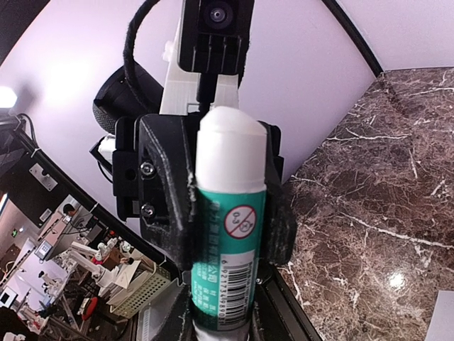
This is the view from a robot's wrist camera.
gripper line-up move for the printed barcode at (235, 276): 0 centimeters to the right, 3 centimeters up
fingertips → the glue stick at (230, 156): 6 centimeters
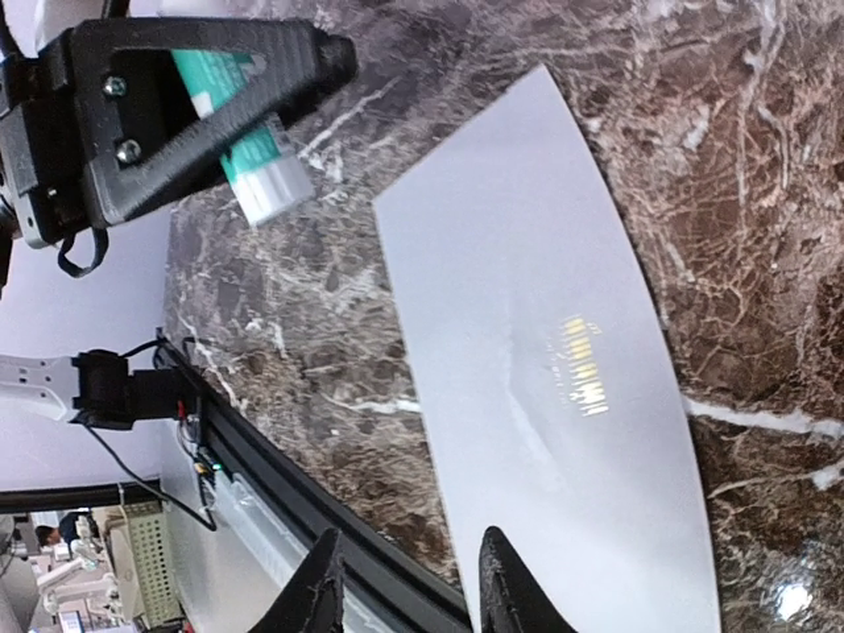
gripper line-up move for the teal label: 6 centimeters to the left, 10 centimeters up
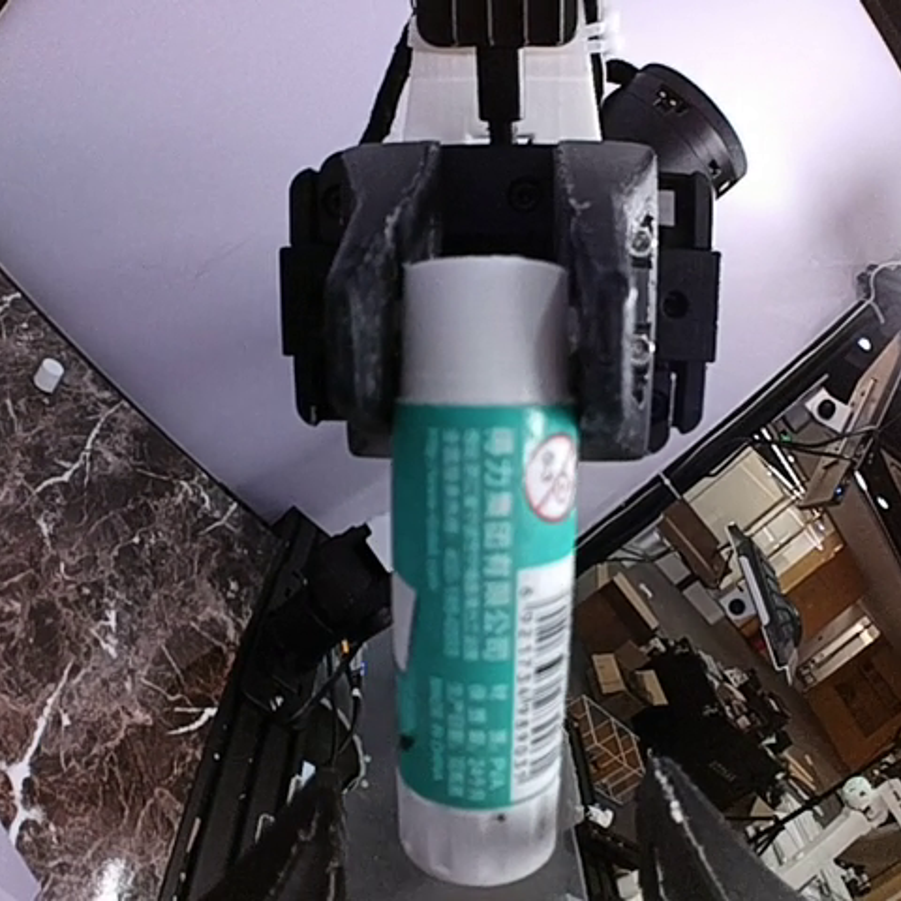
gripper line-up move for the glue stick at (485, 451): 0 centimeters to the left, 6 centimeters up
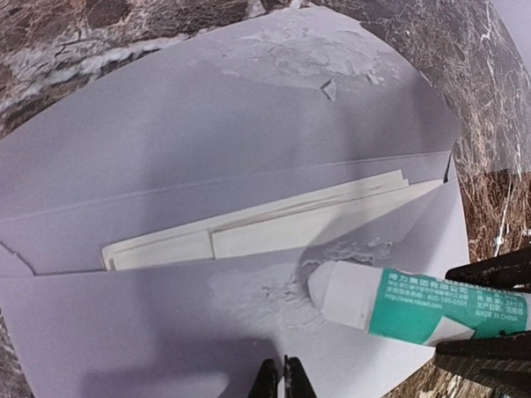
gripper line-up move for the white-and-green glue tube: 4 centimeters to the right, 3 centimeters up
